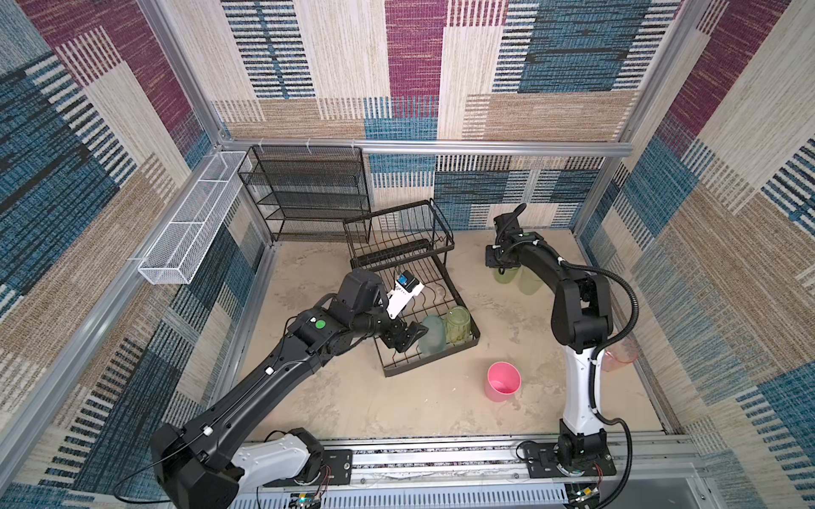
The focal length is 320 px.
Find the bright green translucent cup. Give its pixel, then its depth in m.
(458, 317), 0.891 m
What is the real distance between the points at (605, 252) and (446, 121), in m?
0.703
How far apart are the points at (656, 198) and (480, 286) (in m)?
0.539
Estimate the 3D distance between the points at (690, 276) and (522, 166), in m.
0.551
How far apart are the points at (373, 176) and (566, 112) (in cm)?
61.0
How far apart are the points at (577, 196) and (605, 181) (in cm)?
10.1
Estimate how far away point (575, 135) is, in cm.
98.3
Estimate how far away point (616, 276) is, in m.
0.542
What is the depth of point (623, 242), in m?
1.012
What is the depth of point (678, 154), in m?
0.792
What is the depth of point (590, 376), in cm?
61.6
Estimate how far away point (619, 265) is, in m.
1.038
